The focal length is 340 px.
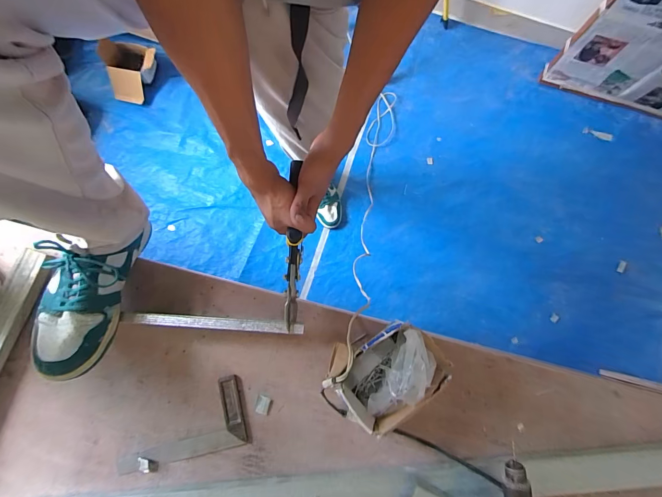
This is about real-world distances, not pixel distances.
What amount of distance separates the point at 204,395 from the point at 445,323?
2.984 feet

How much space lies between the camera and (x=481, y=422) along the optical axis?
20.33 inches

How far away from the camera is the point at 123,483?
514 mm

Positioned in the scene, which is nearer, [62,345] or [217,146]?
[62,345]

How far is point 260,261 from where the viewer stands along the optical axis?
1.29 meters

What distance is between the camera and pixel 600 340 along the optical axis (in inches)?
48.70

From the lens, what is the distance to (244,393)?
530mm

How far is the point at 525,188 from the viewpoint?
4.480ft

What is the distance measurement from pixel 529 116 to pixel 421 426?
4.558 ft

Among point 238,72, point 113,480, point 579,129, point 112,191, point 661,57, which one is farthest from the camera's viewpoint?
point 579,129

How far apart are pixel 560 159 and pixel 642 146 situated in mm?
294

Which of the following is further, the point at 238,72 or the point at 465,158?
the point at 465,158

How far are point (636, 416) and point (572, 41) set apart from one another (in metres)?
1.24

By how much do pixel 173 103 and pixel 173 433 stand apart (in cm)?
128.7

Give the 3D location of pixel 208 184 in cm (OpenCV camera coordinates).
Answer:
(-48.1, -25.1, 133.2)

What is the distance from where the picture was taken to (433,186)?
1.30m

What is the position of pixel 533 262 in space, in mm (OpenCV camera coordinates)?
(758, 53, 1263)

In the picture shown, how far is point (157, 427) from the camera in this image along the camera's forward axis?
20.90 inches

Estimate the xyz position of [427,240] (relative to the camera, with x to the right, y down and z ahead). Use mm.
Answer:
(365, -30, 1282)

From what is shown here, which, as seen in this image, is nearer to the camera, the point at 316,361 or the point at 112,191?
the point at 112,191

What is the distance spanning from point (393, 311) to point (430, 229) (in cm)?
33.9

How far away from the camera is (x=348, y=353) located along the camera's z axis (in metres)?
0.49

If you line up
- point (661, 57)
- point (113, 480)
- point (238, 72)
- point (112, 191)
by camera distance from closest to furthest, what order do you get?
point (238, 72), point (112, 191), point (113, 480), point (661, 57)
